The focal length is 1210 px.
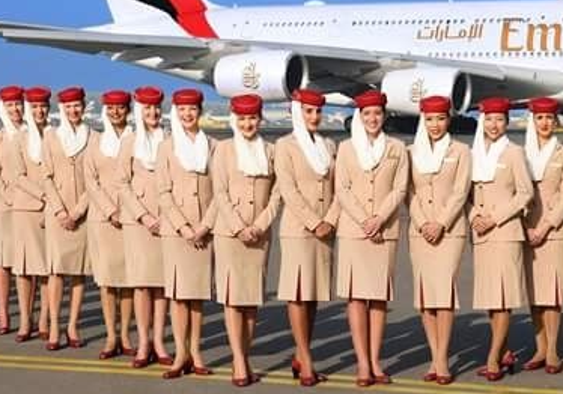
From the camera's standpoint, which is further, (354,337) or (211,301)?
(211,301)

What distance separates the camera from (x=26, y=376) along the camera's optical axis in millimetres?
7153

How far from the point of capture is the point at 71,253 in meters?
8.04

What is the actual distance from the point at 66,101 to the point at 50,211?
28.6 inches

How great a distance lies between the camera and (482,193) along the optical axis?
6.89m

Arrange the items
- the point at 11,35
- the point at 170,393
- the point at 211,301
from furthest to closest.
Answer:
the point at 11,35, the point at 211,301, the point at 170,393

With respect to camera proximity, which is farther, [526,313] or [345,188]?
[526,313]

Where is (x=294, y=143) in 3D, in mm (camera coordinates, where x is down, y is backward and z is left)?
(-301, -6802, -72)

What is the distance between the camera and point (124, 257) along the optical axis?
7.70 meters

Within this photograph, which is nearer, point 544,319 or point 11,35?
point 544,319

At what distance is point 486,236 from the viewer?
6.88m

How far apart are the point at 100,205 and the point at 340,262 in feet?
5.66

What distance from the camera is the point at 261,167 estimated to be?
6895 millimetres

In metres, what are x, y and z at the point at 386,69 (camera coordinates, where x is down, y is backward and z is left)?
(-2.99, -28.18, -2.45)

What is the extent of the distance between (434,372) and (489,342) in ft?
4.05

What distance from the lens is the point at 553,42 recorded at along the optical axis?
87.3 feet

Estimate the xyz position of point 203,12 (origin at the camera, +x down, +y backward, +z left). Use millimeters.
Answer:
(-5152, -33751, 2167)

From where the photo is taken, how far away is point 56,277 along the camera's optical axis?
809 centimetres

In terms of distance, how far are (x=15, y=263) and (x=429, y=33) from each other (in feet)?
72.6

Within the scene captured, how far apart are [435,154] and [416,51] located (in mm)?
22894

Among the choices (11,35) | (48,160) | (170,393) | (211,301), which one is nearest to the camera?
(170,393)

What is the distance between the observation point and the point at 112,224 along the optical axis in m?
7.65

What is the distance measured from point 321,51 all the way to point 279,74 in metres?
1.54
